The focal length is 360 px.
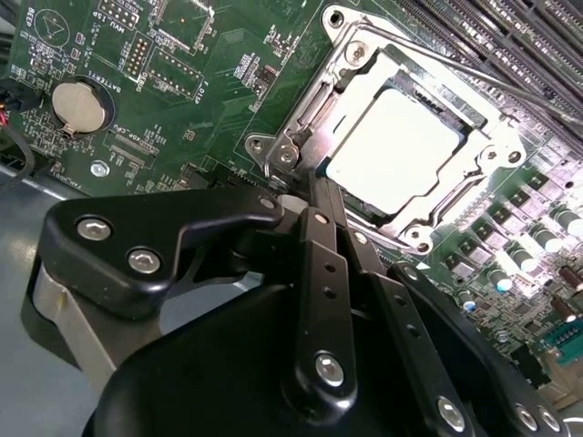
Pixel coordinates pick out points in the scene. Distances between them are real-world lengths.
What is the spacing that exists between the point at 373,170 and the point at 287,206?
44 millimetres

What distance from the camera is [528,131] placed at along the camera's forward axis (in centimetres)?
14.7

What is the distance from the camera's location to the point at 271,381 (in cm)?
6.5

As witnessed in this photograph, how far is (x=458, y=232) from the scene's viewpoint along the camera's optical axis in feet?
0.564

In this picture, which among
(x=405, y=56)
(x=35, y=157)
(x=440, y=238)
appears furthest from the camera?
(x=440, y=238)

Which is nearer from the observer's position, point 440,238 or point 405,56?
point 405,56

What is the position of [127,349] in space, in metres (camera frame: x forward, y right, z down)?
(0.064, -0.029, 0.023)

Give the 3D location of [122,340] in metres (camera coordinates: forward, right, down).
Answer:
(0.065, -0.030, 0.022)

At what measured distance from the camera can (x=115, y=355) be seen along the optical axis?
6.2cm

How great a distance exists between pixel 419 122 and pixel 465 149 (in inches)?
0.94

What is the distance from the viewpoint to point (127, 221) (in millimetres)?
78

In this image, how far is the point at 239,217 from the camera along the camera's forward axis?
10.0 cm

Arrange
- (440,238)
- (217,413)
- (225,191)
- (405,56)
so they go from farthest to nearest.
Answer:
(440,238), (405,56), (225,191), (217,413)

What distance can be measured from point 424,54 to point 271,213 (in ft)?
0.271

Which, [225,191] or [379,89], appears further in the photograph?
[379,89]

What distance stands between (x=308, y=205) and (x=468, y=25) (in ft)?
0.277

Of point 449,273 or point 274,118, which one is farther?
point 449,273

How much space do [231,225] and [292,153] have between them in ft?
0.189

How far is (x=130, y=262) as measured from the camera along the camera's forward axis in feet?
0.227

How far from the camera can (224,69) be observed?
5.38 inches

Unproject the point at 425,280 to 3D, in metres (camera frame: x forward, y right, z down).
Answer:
(0.116, 0.044, 0.021)

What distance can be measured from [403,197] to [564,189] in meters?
0.075

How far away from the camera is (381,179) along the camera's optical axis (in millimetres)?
150
